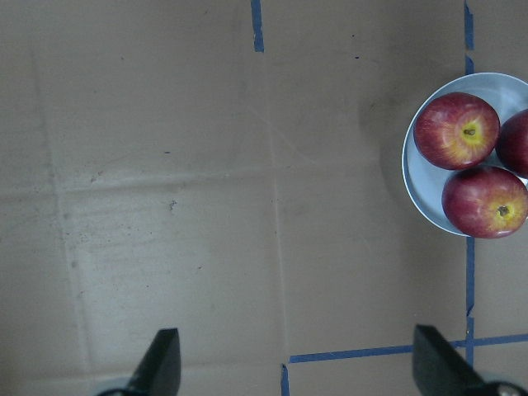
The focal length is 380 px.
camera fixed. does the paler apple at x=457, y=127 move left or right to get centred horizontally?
left
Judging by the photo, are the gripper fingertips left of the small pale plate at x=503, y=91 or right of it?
left
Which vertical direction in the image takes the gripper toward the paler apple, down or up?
up
